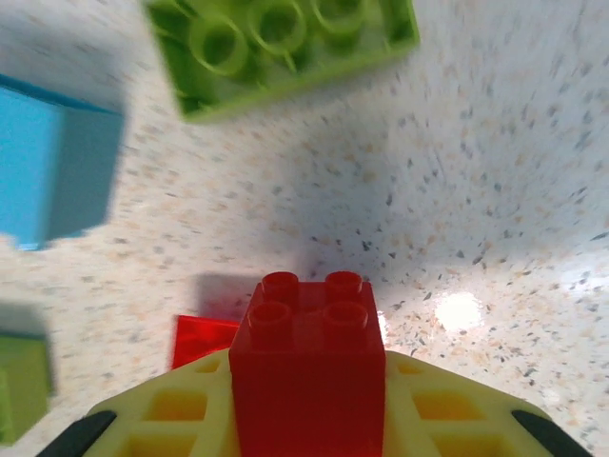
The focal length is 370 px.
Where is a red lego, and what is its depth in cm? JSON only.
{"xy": [307, 351], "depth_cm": 6.7}
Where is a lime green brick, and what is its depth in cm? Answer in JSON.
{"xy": [24, 367], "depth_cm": 13.3}
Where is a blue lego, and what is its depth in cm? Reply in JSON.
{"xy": [60, 142], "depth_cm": 9.7}
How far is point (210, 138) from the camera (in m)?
0.121
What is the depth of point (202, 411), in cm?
6.9
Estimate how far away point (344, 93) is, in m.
0.114
